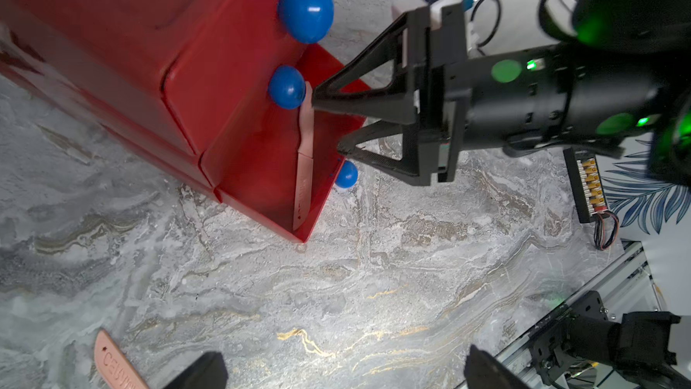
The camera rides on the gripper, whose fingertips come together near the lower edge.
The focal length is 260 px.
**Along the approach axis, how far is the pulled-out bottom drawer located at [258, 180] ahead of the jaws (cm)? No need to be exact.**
22 centimetres more.

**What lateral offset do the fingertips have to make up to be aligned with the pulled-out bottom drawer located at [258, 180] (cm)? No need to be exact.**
About 10 centimetres left, I think.

